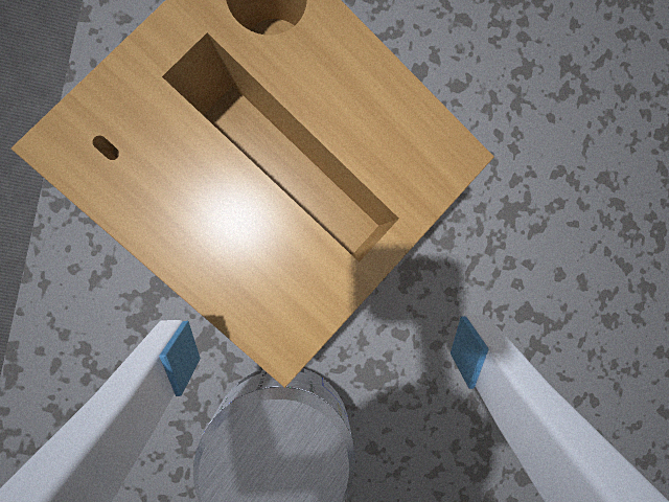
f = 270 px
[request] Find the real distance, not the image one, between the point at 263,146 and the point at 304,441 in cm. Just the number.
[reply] 16.3
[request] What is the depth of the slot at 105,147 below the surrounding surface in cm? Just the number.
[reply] 1.1
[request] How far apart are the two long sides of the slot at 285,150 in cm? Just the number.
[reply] 2.8
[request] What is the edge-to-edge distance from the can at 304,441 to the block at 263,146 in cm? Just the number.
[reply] 1.1
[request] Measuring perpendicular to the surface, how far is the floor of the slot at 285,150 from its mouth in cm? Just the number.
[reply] 3.8
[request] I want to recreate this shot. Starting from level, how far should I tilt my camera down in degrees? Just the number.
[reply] 85
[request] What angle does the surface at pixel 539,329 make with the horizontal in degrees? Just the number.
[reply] 0
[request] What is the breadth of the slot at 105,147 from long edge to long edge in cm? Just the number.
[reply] 0.6
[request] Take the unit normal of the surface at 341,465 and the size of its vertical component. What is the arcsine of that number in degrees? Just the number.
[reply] 90
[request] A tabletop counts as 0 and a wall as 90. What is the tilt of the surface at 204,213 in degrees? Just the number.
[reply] 0
